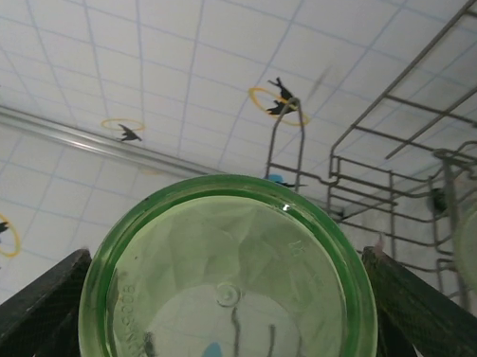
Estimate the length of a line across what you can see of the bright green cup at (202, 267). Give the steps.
Actual size ~ 5.9 cm
Edges: (89, 267), (363, 267)
Size in pixels = 363 - 89 = 274 px
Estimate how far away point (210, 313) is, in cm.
9.7
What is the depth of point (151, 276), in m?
0.095
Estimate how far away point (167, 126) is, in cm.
68.5
